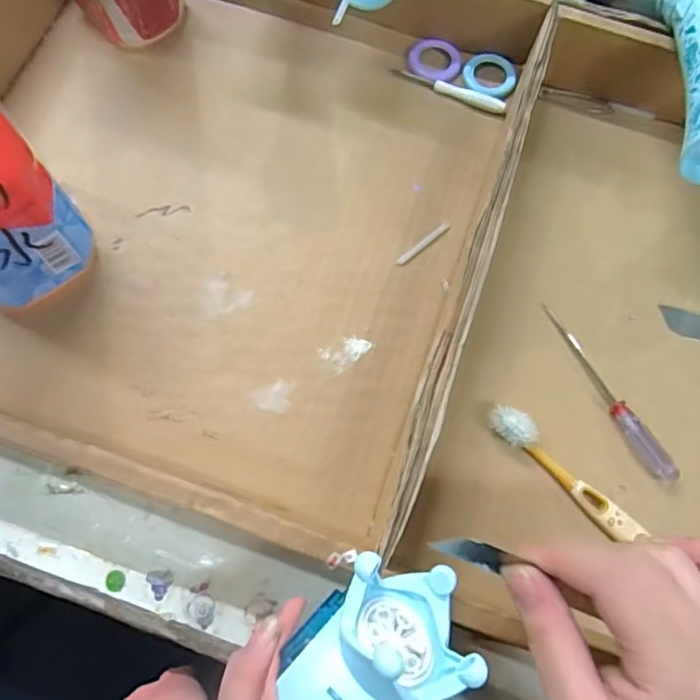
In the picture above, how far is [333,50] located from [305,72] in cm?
2.8

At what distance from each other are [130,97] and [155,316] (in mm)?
168

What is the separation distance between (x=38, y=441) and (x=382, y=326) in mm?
197

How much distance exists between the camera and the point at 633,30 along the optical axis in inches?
14.71

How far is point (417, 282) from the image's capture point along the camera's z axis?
0.37 m

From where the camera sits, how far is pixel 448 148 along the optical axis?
40.3cm

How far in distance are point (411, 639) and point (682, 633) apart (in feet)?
0.34

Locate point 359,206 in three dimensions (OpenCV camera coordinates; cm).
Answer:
(0.7, -9.5, 38.9)

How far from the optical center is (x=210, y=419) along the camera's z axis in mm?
340

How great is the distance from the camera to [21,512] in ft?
1.07

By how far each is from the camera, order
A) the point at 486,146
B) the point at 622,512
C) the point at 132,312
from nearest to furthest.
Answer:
the point at 622,512 → the point at 132,312 → the point at 486,146

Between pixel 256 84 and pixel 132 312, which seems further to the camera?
pixel 256 84

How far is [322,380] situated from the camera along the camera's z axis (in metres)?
0.35

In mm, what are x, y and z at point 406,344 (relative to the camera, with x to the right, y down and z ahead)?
(35, -3, 358)

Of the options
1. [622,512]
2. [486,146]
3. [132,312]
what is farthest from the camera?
[486,146]

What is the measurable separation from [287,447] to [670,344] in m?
0.24

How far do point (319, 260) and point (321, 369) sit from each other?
0.240 feet

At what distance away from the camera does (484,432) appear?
13.39 inches

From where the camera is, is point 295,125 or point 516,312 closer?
point 516,312

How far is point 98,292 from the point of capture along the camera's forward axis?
36.0cm

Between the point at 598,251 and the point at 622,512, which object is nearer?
the point at 622,512

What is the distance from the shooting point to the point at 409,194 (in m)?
0.39

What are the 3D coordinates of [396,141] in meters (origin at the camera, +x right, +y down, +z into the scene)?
(0.032, -0.145, 0.406)
